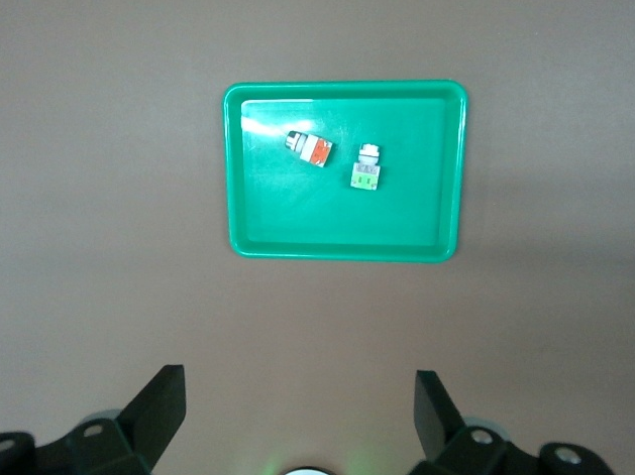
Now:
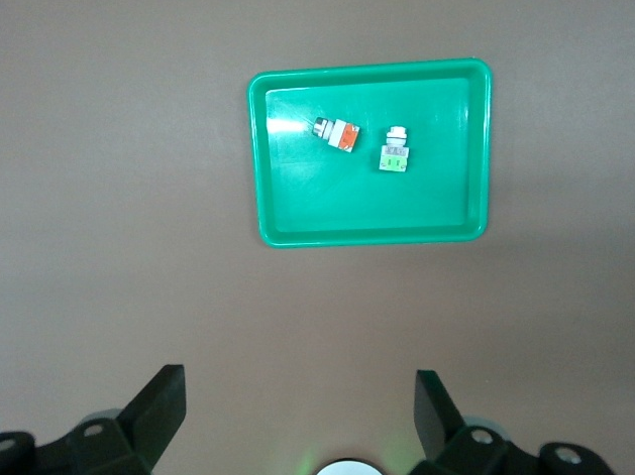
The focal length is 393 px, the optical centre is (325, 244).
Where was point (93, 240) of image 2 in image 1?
[70, 237]
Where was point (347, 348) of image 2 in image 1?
[313, 359]
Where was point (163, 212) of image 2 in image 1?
[138, 214]
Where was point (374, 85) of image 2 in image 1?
[349, 101]
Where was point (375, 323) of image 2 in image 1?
[341, 337]
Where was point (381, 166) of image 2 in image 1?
[352, 183]
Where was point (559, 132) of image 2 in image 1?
[536, 159]
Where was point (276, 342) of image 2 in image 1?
[243, 348]
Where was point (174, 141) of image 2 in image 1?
[151, 146]
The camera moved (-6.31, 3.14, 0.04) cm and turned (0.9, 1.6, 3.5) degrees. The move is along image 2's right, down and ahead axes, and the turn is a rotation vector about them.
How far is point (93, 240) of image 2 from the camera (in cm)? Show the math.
Match in image 1: (70, 237)
Lens distortion: small
Corrected for the turn = (70, 237) rotated by (-0.9, -1.6, -3.5) degrees = (54, 259)
Shift in x = 54 - 93 = -39 px
Pixels from centre = 54 - 325 = -271 px
Depth = (focal length * move right - pixels from centre * move ahead) / shift = (393 * (-6.31) - (-271) * 0.04) / (-39) = (-2479.83 - (-10.84)) / (-39) = -2468.99 / (-39) = 63.3 cm
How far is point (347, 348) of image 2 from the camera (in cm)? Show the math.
Match in image 1: (313, 359)
Lens distortion: small
Corrected for the turn = (313, 359) rotated by (-0.9, -1.6, -3.5) degrees = (309, 367)
Shift in x = 309 - 347 = -38 px
Pixels from centre = 309 - 325 = -16 px
Depth = (focal length * move right - pixels from centre * move ahead) / shift = (393 * (-6.31) - (-16) * 0.04) / (-38) = (-2479.83 - (-0.64)) / (-38) = -2479.19 / (-38) = 65.2 cm
